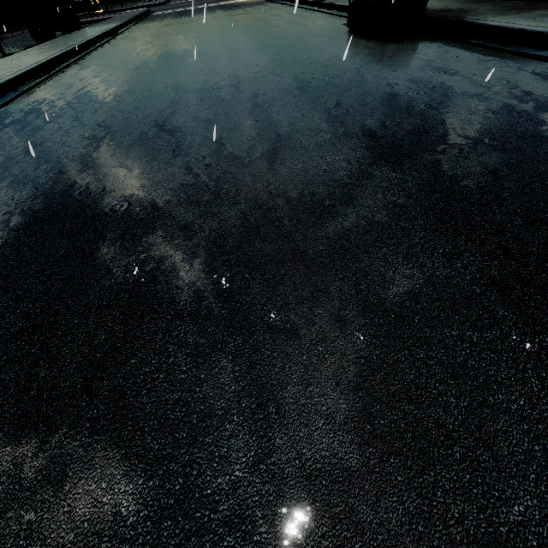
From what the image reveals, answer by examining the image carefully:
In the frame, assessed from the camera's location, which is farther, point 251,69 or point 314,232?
point 251,69

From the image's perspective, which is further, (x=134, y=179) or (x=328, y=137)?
(x=328, y=137)

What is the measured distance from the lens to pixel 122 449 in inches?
52.0

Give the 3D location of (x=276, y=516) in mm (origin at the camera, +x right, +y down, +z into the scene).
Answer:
(9, 977, 1103)

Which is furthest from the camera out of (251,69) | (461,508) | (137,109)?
(251,69)

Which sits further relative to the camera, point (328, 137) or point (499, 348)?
point (328, 137)

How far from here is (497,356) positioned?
1.44 m

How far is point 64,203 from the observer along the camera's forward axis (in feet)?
9.90

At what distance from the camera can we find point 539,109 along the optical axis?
11.3 feet

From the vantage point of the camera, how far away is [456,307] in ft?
5.44

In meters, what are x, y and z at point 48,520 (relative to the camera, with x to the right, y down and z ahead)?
(-0.96, 1.05, 1.17)

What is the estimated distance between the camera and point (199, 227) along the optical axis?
2471 mm

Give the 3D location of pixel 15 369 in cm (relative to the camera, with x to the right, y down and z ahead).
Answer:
(-158, 58, 168)

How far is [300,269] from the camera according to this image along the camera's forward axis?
2.00m

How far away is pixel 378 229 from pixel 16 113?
801 cm

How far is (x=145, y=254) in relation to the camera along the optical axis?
229 cm

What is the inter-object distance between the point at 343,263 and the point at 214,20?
20.3m

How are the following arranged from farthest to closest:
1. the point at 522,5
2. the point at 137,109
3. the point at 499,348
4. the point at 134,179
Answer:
the point at 522,5
the point at 137,109
the point at 134,179
the point at 499,348

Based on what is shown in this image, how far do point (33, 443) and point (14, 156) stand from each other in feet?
15.5

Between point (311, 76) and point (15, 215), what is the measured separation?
5515 mm

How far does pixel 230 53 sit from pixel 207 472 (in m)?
10.3

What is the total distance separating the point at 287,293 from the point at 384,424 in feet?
3.02

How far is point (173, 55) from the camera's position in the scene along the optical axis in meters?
9.02
